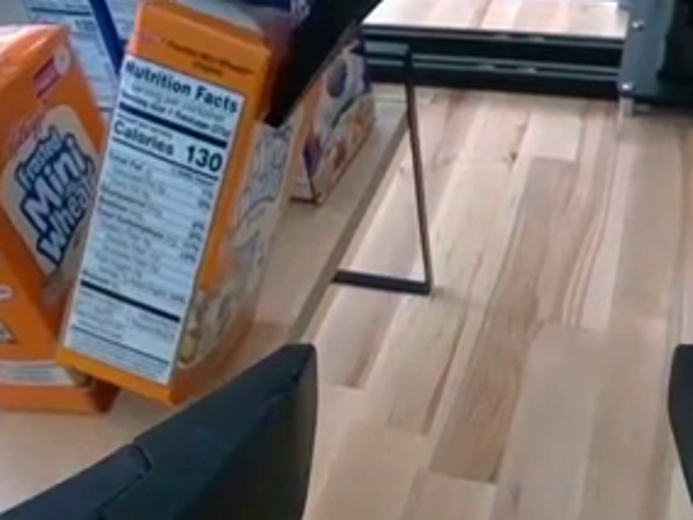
The camera depth at the point at <499, 306> is 50.7 cm.
In camera coordinates, the box at <186, 189> has a depth of 24.0 cm.
The distance between the lens and the point at <606, 191> is 57.4 cm.
Along the camera's viewing axis, the point at <501, 125> is 65.4 cm out.
In camera coordinates, the point at <662, 360> has a depth of 45.5 cm.
